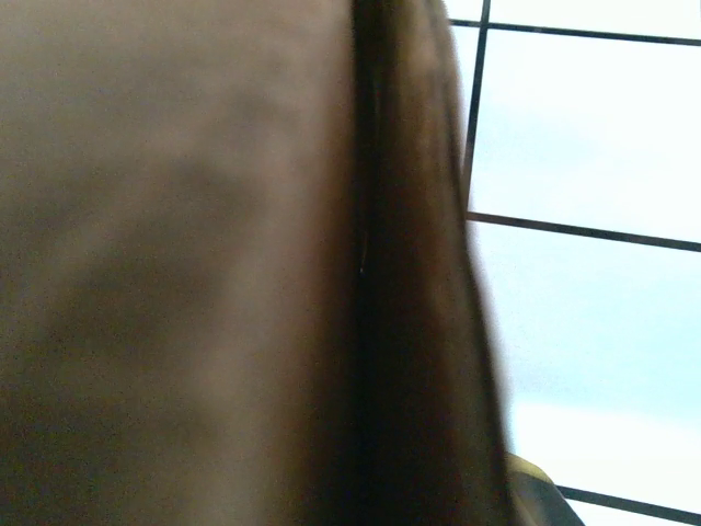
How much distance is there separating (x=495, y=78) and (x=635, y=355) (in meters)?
0.133

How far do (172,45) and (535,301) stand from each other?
205 millimetres

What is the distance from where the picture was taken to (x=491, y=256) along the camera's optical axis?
0.583 feet

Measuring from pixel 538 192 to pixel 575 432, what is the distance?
3.78 inches

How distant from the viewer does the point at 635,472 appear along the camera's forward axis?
0.501 feet

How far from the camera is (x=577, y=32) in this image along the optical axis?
20.3 centimetres

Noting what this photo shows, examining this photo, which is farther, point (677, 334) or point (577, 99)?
point (577, 99)

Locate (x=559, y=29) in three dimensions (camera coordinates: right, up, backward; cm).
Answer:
(10.0, 11.4, -20.4)

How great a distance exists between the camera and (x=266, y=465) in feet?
0.223

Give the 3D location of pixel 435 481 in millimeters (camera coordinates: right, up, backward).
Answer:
(13, -33, -67)

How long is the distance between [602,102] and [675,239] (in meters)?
0.068

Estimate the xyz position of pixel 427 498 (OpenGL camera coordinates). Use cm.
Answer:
(1.0, -3.1, -5.7)

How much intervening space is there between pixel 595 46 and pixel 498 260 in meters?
0.116

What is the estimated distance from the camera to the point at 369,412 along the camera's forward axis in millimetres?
85

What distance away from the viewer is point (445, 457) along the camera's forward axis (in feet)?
0.227

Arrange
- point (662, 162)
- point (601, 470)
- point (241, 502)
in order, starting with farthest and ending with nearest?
point (662, 162) > point (601, 470) > point (241, 502)

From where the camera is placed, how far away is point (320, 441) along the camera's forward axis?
0.239 feet

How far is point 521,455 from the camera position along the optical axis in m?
0.157

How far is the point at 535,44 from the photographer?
0.203 meters

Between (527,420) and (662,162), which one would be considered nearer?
(527,420)

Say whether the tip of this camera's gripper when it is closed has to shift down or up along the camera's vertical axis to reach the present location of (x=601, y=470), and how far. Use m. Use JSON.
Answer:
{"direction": "down", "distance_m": 0.038}

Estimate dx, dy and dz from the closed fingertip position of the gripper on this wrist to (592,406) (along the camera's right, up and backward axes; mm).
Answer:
(88, -17, -67)

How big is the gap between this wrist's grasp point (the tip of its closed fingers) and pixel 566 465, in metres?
0.105

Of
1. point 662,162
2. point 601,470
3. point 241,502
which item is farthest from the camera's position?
point 662,162

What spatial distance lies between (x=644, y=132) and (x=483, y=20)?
9.1cm

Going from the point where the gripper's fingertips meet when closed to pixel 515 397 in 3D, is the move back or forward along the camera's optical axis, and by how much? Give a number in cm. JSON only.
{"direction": "forward", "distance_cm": 7.0}
